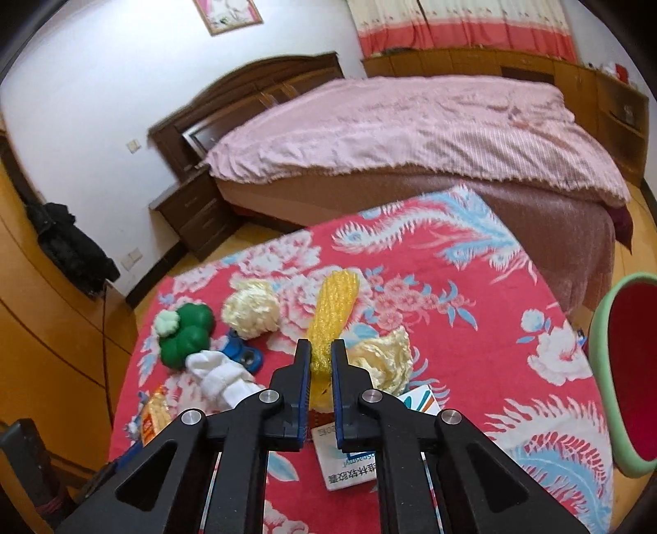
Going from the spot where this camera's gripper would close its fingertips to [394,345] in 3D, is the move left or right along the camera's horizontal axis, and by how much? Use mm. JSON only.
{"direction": "right", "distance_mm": 46}

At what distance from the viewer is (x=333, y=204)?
867 millimetres

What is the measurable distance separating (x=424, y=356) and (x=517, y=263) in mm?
141

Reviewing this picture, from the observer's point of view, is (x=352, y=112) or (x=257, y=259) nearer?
(x=257, y=259)

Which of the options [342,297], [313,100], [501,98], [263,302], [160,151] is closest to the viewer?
[342,297]

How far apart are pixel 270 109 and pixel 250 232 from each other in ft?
3.366

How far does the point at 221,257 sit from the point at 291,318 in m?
1.422

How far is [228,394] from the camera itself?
186mm

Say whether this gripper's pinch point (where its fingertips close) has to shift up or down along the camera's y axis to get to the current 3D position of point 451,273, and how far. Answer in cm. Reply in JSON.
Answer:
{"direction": "up", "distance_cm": 4.4}

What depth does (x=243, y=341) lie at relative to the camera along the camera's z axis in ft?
0.850

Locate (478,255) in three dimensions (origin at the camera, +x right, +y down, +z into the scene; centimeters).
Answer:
(16.2, -2.7, 22.9)

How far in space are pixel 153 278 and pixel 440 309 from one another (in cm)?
204.5

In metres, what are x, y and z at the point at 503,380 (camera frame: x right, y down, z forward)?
(0.136, 0.075, 0.145)

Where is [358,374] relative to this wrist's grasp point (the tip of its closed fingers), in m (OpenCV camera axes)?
(0.012, -0.001, -0.037)

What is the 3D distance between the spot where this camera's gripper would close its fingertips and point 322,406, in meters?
0.052

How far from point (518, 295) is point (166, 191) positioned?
1.915 metres

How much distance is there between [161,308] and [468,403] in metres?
0.457

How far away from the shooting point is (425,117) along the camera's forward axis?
2.325ft

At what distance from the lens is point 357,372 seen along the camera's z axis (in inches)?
3.71

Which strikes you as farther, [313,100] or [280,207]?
[313,100]

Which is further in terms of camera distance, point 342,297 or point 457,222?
point 457,222

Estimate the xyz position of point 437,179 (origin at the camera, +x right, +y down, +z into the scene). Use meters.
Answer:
(0.283, -0.251, 0.547)

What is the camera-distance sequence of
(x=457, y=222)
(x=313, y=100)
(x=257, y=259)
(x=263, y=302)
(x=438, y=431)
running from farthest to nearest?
1. (x=313, y=100)
2. (x=257, y=259)
3. (x=457, y=222)
4. (x=263, y=302)
5. (x=438, y=431)

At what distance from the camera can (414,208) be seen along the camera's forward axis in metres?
0.314

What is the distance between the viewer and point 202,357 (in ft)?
0.638

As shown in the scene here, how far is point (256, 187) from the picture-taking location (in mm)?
1155

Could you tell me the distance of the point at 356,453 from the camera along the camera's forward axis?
0.453ft
